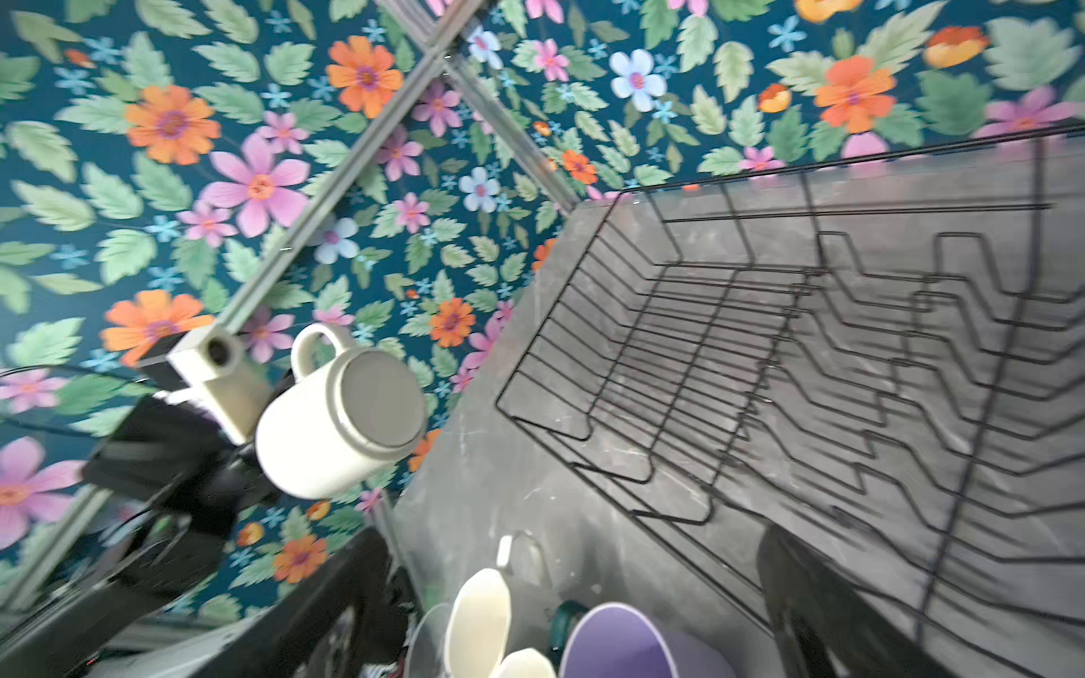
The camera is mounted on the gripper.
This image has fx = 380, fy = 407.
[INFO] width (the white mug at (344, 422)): 10.1 cm
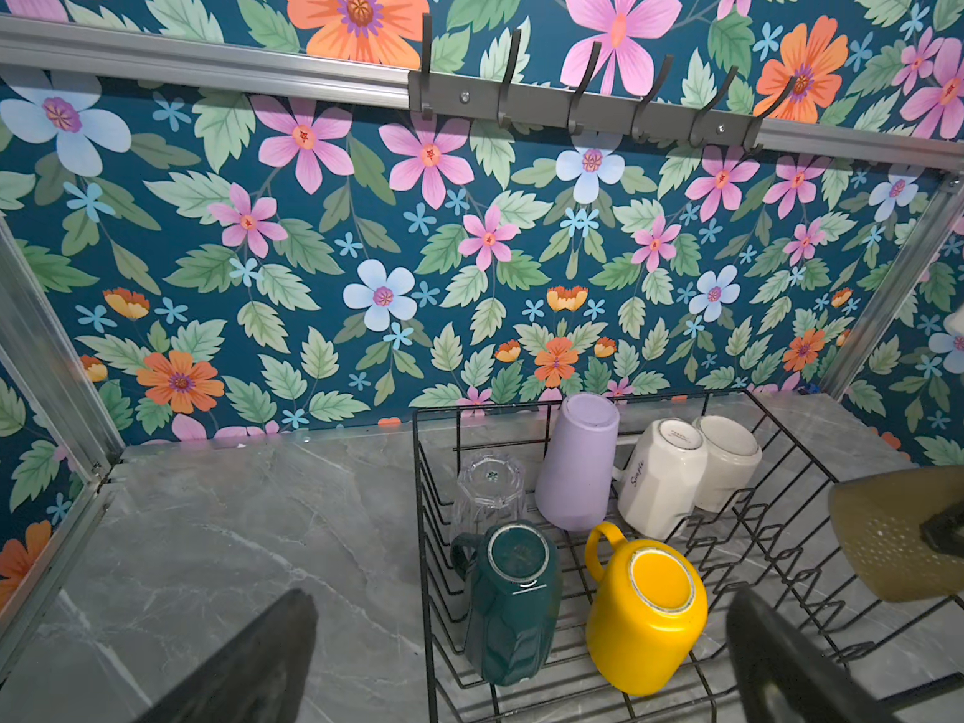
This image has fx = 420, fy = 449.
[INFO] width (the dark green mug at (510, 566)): 6.9 cm
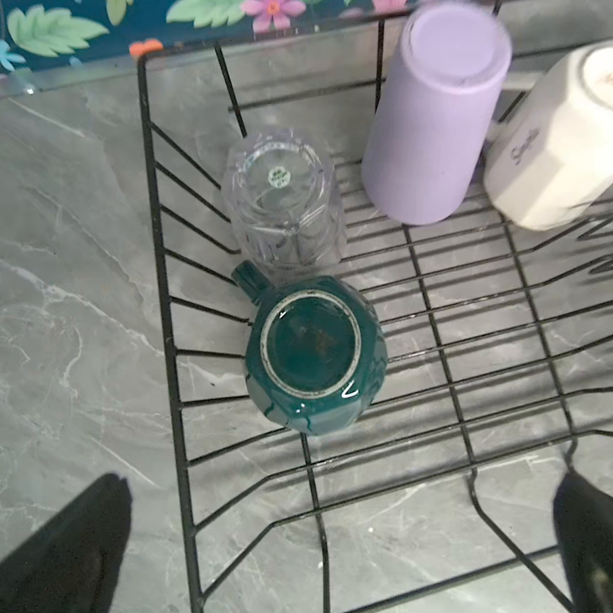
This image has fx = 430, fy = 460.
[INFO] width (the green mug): 6.2 cm
